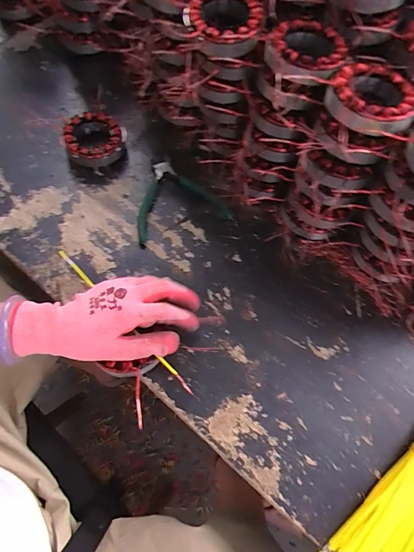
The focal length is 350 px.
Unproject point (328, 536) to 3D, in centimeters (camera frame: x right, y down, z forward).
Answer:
(11.8, 25.3, 33.7)

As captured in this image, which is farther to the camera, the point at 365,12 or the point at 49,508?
the point at 49,508

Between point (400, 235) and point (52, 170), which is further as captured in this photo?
point (52, 170)

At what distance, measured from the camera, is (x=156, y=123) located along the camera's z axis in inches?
22.08

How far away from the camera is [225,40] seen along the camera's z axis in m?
0.373

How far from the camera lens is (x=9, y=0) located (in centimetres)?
67.6

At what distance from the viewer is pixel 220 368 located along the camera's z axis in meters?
0.402

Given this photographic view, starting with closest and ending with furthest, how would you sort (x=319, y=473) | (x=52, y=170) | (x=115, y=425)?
(x=319, y=473) → (x=52, y=170) → (x=115, y=425)

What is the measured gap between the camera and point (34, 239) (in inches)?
17.93

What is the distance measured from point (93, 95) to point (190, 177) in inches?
9.17

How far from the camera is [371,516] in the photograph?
33.2 centimetres

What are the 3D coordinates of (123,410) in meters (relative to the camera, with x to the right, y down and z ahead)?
(-0.215, 0.348, 0.898)

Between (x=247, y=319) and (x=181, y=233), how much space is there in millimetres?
150

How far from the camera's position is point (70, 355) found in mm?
339

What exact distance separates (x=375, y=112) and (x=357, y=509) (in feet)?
1.273

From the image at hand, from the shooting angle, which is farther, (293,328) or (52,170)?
(52,170)

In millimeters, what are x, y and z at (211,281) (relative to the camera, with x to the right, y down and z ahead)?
(6, 7, 452)

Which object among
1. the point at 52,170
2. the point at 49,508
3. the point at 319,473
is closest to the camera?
the point at 319,473

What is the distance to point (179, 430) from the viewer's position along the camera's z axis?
87.1cm

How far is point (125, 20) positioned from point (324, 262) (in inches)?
17.80

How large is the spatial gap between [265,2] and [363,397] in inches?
18.20

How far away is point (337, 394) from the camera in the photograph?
1.301 feet

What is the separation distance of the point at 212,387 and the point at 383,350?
213 mm
